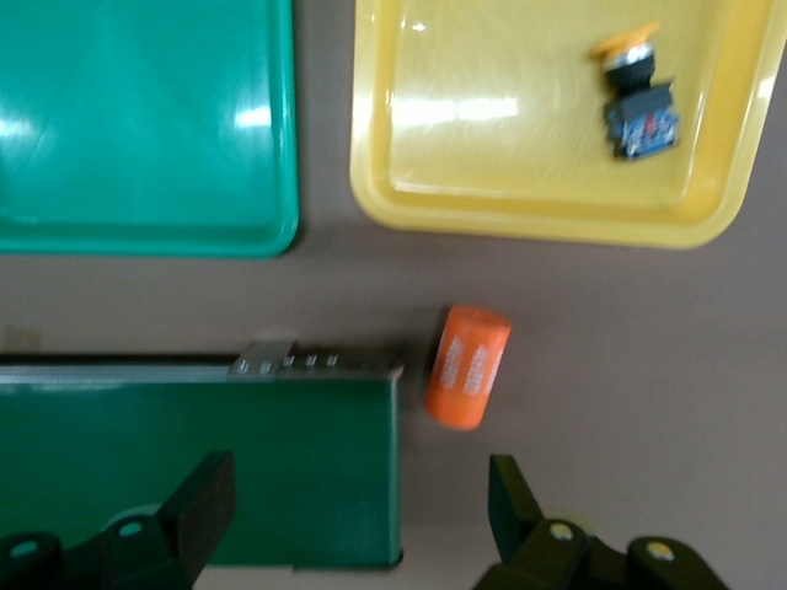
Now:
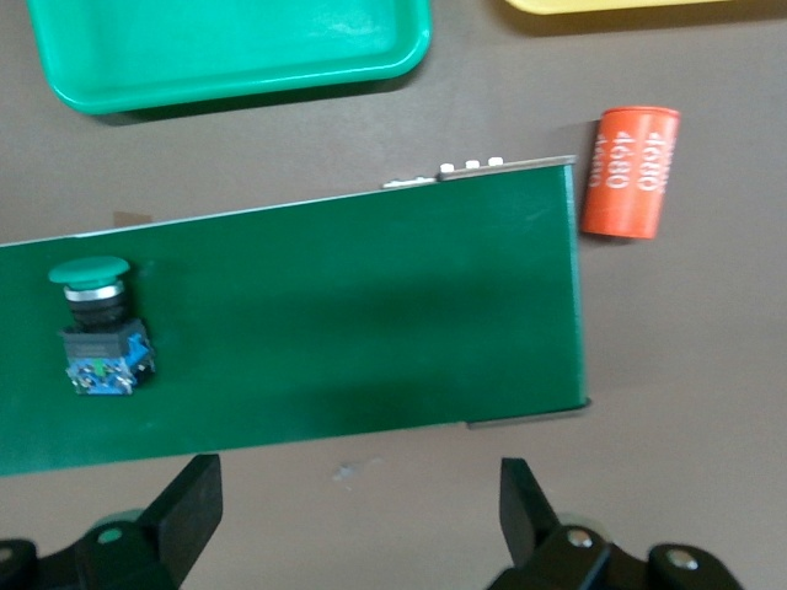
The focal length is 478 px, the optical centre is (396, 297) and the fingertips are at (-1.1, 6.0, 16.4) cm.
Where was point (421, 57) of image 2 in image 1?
[289, 242]
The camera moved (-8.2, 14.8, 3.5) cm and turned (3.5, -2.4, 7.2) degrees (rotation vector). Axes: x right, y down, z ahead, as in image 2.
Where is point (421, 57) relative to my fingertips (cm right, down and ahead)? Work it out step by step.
In image 1: (289, 242)
Lens distortion: small
Without the rotation = (289, 242) rotated by (-3.5, 2.4, -7.2) degrees = (306, 284)
Parallax in y = 284 - 57 = 227 px
Pixels from centre = 284 - 297 = -13 px
Depth = (focal length × move down - pixels from centre × move ahead) / parallax = (478 × 14.8 - (-13) × 3.5) / 227 = (7074.4 - (-45.5)) / 227 = 7119.9 / 227 = 31.4 cm
Right of the camera = (x - centre x) × depth / focal length = (421 - 396) × 31.4 / 478 = 1.6 cm
Down from the camera = (y - centre y) × depth / focal length = (57 - 297) × 31.4 / 478 = -15.8 cm
Offset = (right, down, depth) - fingertips = (1.6, -15.8, 31.4) - (-1.1, 6.0, 16.4) = (2.7, -21.8, 15.0) cm
Between the fingers? no
